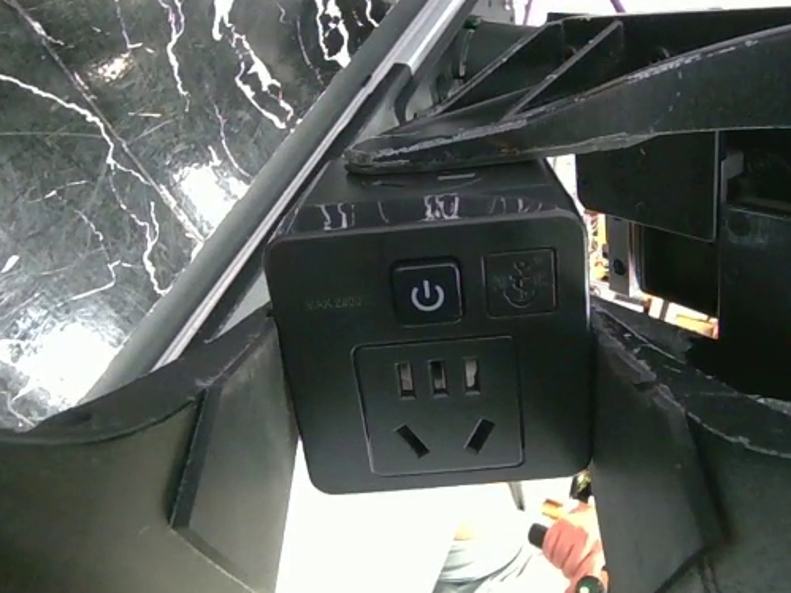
[request] Any idea how wide the black cube-shaped plug adapter at (430, 292) is? Roughly is fine. Use a full sentence.
[reply] The true width of the black cube-shaped plug adapter at (430, 292) is 6 centimetres.
